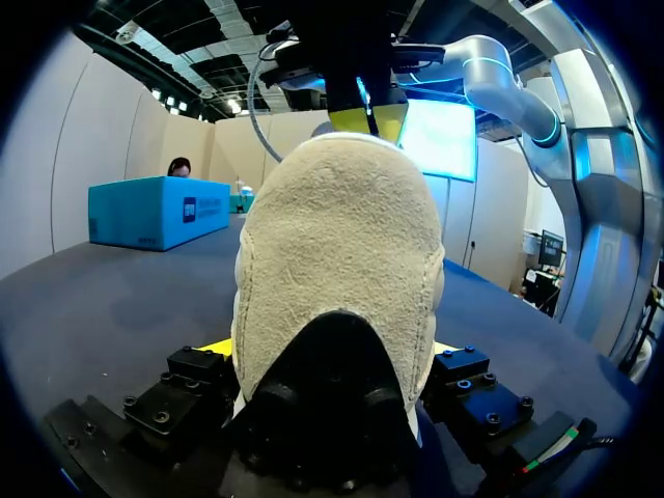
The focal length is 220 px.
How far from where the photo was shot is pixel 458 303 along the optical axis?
253 mm

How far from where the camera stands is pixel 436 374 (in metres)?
0.067

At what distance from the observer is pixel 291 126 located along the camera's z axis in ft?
6.962

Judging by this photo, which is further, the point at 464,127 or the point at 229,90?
the point at 229,90

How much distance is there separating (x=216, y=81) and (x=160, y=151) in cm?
295.7

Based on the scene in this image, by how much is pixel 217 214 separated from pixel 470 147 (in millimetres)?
1675

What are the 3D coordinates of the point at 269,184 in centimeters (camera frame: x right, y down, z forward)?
(-1.8, -2.0, 6.0)

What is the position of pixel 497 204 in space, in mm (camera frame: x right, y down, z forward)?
(1911, -562, 1924)

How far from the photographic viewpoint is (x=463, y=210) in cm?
202.4

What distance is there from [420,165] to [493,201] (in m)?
1.254

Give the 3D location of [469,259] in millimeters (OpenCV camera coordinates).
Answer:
(1571, 65, 2117)

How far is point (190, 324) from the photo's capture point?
15.3 cm

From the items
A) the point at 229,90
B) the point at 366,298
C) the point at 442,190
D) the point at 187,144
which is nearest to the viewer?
the point at 366,298

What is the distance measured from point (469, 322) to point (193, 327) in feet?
0.908

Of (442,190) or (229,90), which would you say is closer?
(442,190)

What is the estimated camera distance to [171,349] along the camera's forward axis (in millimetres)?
117

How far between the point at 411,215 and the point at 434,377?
6.1 cm

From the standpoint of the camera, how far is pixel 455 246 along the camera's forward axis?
211.5 cm

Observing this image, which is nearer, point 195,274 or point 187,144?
point 195,274

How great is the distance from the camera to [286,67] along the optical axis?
0.112 m

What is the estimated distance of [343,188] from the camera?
0.055m

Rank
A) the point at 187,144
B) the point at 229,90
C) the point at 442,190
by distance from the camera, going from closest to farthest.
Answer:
the point at 442,190, the point at 187,144, the point at 229,90

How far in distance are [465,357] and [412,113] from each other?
1.857m
